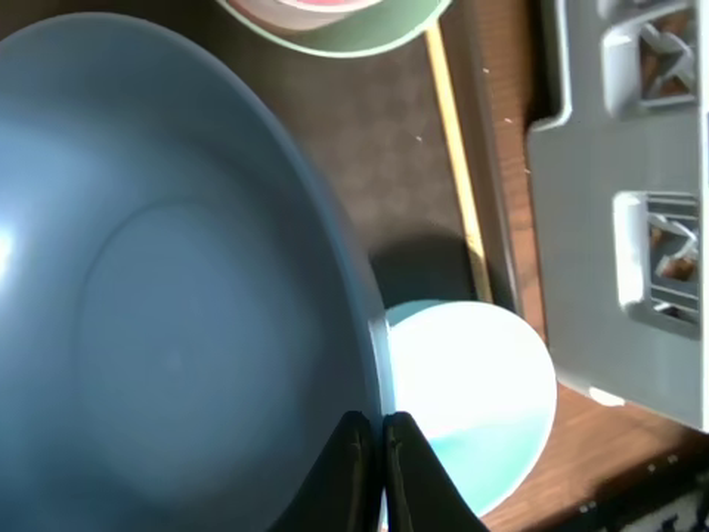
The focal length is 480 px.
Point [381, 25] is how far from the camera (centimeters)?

18.8 centimeters, roughly.

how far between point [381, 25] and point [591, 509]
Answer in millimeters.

Estimated: 338 millimeters.

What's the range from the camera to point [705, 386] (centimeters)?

Looks like 20.1 centimeters.

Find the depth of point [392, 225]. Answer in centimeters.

I'd say 24.8 centimeters.

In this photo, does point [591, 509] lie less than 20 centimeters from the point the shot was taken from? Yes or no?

no

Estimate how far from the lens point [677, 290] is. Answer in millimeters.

It's 205 millimeters away.

